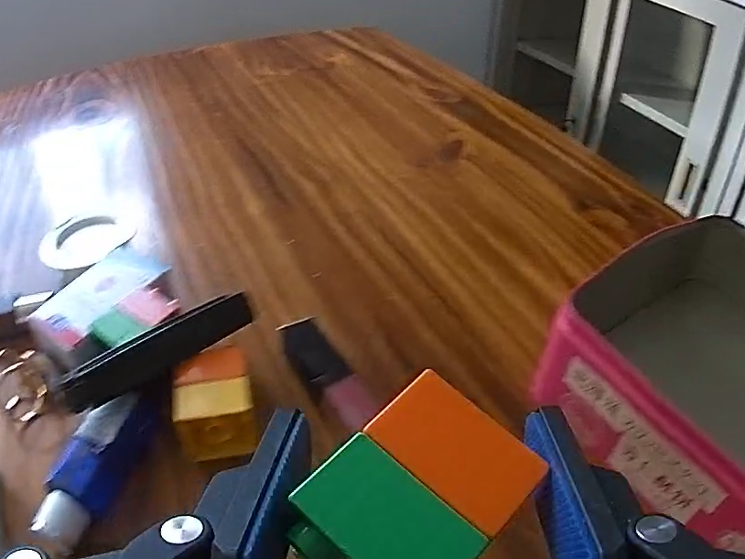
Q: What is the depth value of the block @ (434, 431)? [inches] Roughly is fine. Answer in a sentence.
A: The block @ (434, 431) has a depth from the camera of 4 inches.
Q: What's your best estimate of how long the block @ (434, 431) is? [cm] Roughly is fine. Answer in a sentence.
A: The longest measurement of the block @ (434, 431) is around 3 centimetres.
